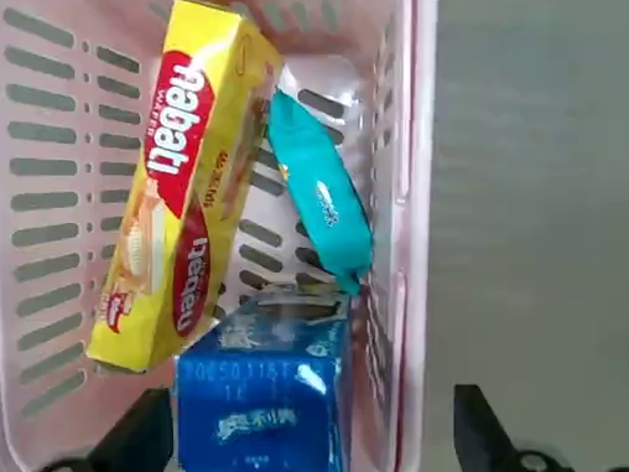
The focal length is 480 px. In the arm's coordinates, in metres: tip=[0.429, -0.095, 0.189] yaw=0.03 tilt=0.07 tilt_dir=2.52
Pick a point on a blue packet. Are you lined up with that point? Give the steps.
Blue packet: at (265, 380)
Going straight down, the gripper lands at: (321, 373)
Gap right in the picture ~ -0.019 m
Gap up in the picture ~ -0.002 m
Picture right, in the arm's axes = (cos(yaw), sin(yaw)) = (cos(0.03), sin(0.03)) = (1.000, 0.030)
Picture up, in the arm's axes = (-sin(yaw), cos(yaw)) = (-0.030, 1.000)
Move = gap right * picture right + gap up * picture up = -0.019 * (1.000, 0.030) + (-0.002) * (-0.030, 1.000) = (-0.019, -0.003) m
Goal = tip + move = (0.429, -0.095) + (-0.019, -0.003) = (0.410, -0.098) m
Distance to move = sqrt((-0.019)**2 + (-0.003)**2) = 0.019 m
Lined up (within 0.02 m)? 0.019 < 0.02, so yes
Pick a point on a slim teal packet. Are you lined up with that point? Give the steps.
Slim teal packet: at (310, 162)
Going straight down, the gripper lands at: (321, 373)
Gap right in the picture ~ -0.019 m
Gap up in the picture ~ 0.080 m
Picture right, in the arm's axes = (cos(yaw), sin(yaw)) = (cos(0.03), sin(0.03)) = (1.000, 0.030)
Picture up, in the arm's axes = (-sin(yaw), cos(yaw)) = (-0.030, 1.000)
Move = gap right * picture right + gap up * picture up = -0.019 * (1.000, 0.030) + 0.080 * (-0.030, 1.000) = (-0.021, 0.079) m
Goal = tip + move = (0.429, -0.095) + (-0.021, 0.079) = (0.408, -0.016) m
Distance to move = sqrt((-0.021)**2 + 0.079**2) = 0.082 m
Lined up (within 0.02 m)? 0.082 >= 0.02, so no
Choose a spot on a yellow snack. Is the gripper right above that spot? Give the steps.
Yellow snack: at (219, 67)
Going straight down, the gripper lands at: (321, 373)
Gap right in the picture ~ -0.058 m
Gap up in the picture ~ 0.126 m
Picture right, in the arm's axes = (cos(yaw), sin(yaw)) = (cos(0.03), sin(0.03)) = (1.000, 0.030)
Picture up, in the arm's axes = (-sin(yaw), cos(yaw)) = (-0.030, 1.000)
Move = gap right * picture right + gap up * picture up = -0.058 * (1.000, 0.030) + 0.126 * (-0.030, 1.000) = (-0.062, 0.124) m
Goal = tip + move = (0.429, -0.095) + (-0.062, 0.124) = (0.367, 0.029) m
Distance to move = sqrt((-0.062)**2 + 0.124**2) = 0.139 m
Lined up (within 0.02 m)? 0.139 >= 0.02, so no
